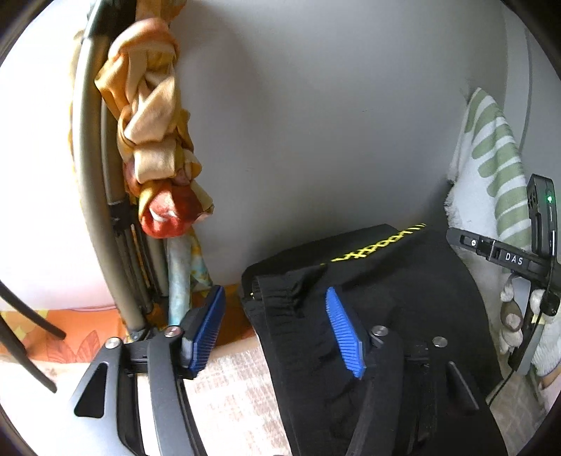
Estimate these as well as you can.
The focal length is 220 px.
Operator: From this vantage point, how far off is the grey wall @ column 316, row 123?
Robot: 187 millimetres.
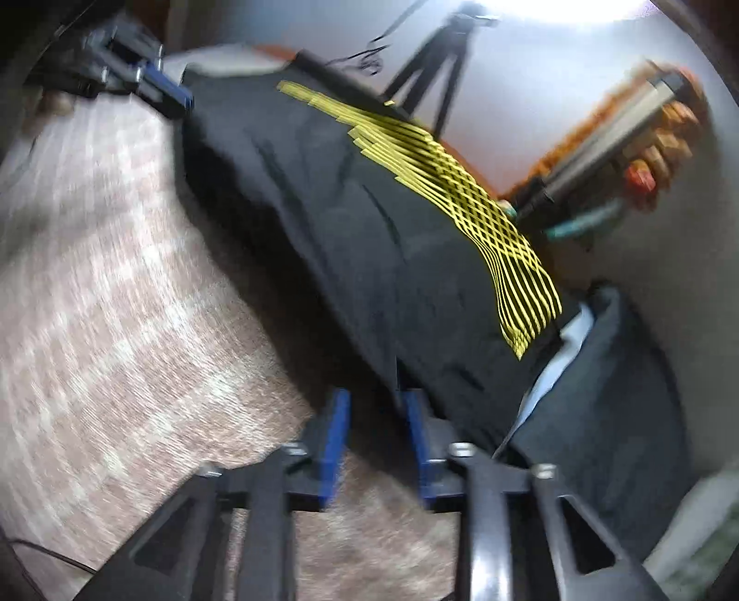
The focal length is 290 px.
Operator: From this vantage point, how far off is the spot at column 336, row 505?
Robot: 130 millimetres.
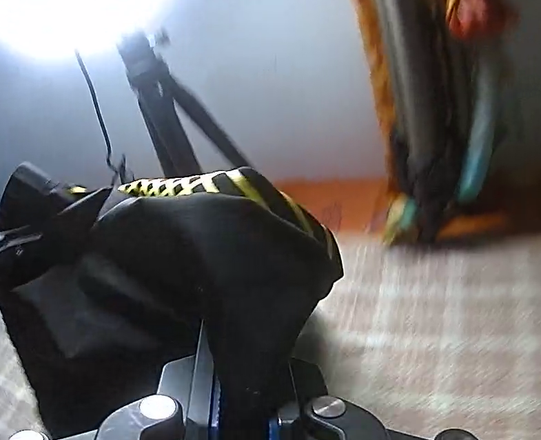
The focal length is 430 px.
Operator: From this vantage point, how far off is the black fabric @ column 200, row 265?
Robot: 106 millimetres.
